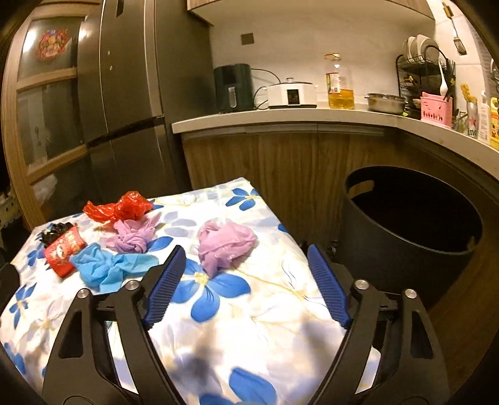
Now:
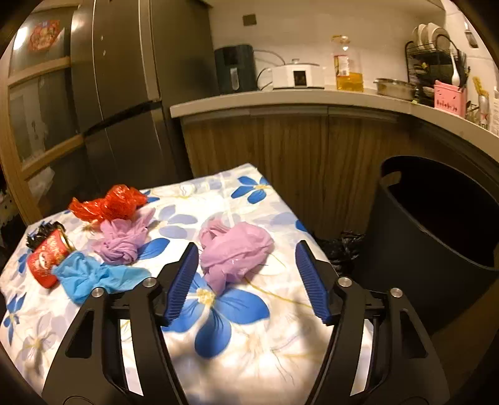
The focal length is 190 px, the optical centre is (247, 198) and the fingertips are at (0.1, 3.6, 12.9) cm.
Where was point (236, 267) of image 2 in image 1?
[225, 253]
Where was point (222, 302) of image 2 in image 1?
[214, 282]
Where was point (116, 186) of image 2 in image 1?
[130, 192]
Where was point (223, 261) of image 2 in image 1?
[215, 249]
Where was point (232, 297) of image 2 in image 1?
[222, 278]
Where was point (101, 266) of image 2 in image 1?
[116, 254]
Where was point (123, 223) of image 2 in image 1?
[133, 223]
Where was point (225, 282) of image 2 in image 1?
[216, 266]
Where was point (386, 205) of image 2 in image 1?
[350, 212]
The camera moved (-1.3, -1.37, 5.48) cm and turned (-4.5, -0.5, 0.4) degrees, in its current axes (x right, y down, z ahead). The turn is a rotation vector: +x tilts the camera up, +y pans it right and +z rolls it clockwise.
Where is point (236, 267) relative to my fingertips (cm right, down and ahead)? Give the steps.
Match in image 1: (225, 253)
Lens distortion: small
With the camera's turn undone = (225, 253) rotated by (4.5, 0.5, -0.4) degrees = (227, 237)
Disparity in y = 237 - 267 = -30 px
Pixels from centre = 237 - 198 = 39 px
Depth = (focal length × move down - pixels from centre × move ahead) / disparity = (190 × (-1.37) - 39 × 5.48) / (-30) = (-260.3 - 213.72) / (-30) = -474.02 / (-30) = 15.8 cm
Right of the camera ≈ -1.0 cm
Down from the camera ≈ 6.0 cm
Offset = (right, down, depth) - fingertips = (-1.0, 6.0, 15.8) - (0.1, 3.6, 12.9) = (-1.1, 2.4, 2.9) cm
If I closed now, would that point be between the fingertips? no
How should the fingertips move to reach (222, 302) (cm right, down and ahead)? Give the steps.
Match in image 1: (214, 282)
Lens distortion: too large to triangulate
Depth by eye ≈ 14.9 cm
Right of the camera ≈ -2.2 cm
Down from the camera ≈ 9.2 cm
Offset = (right, down, depth) - fingertips = (-2.2, 9.2, 14.9) - (0.1, 3.6, 12.9) = (-2.3, 5.6, 2.0) cm
If I closed now, would that point be between the fingertips? no
